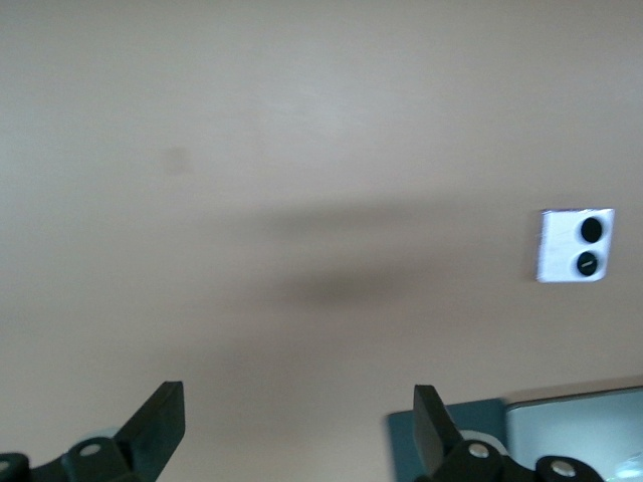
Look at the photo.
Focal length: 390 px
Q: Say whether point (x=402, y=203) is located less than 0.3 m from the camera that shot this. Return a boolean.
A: False
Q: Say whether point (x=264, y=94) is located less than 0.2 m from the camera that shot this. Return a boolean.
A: False
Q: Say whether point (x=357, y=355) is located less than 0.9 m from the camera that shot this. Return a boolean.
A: True
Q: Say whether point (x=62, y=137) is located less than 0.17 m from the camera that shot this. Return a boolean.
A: False
